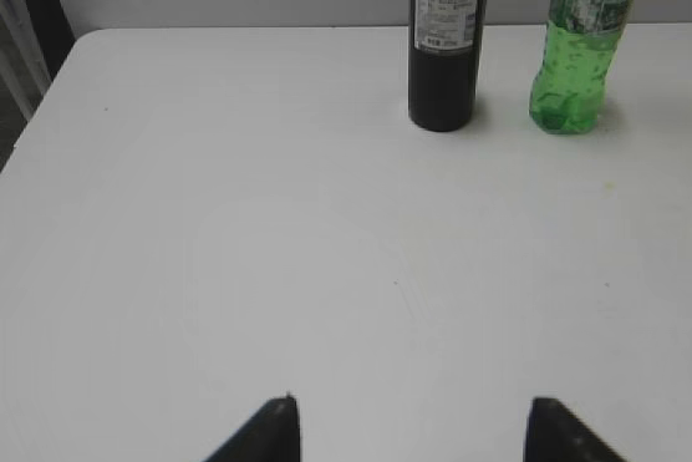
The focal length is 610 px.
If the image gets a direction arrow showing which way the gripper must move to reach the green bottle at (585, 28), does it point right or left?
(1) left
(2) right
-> 2
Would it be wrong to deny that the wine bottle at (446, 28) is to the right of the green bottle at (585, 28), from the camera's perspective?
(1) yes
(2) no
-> 2
